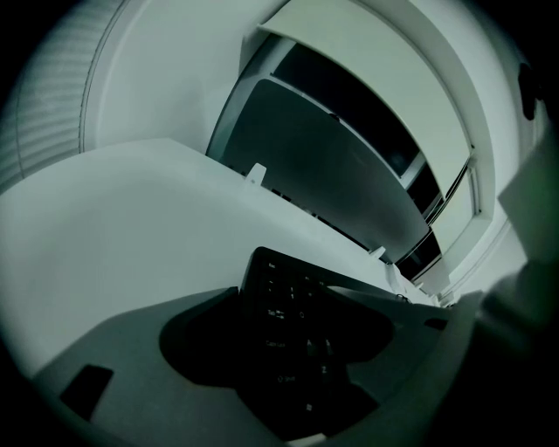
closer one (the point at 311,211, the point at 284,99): the point at 284,99
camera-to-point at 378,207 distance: 35.6 cm
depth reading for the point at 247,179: 34.5 cm
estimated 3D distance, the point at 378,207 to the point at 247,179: 40.4 cm
